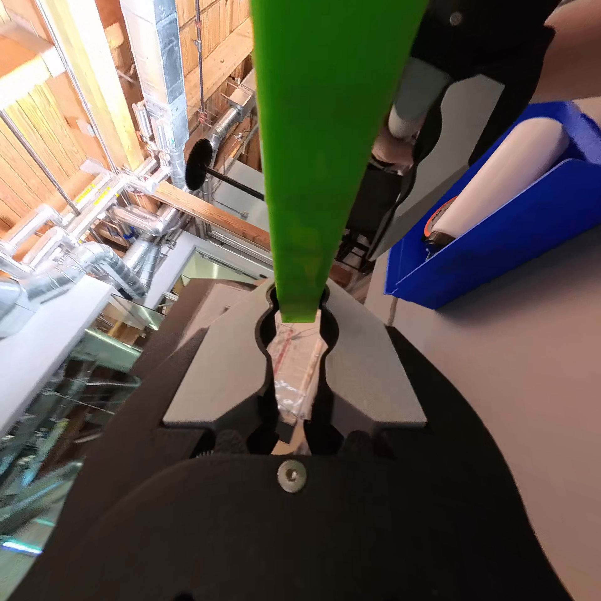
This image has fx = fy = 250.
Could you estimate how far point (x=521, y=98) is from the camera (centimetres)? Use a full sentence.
From where the picture was taken, point (x=521, y=98) is about 12.2 centimetres away.
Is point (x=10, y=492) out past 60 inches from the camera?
yep
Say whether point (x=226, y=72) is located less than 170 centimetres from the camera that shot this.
nope
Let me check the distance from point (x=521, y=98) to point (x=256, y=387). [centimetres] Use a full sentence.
A string stretched from point (x=521, y=98) to point (x=256, y=387) would measure 17.8 centimetres.
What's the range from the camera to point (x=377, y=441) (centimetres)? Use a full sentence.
From the viewpoint of this photo, point (x=377, y=441) is 6.3 centimetres away.
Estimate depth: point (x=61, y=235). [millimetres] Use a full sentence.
The range from the camera to point (x=61, y=235) is 2240 millimetres.
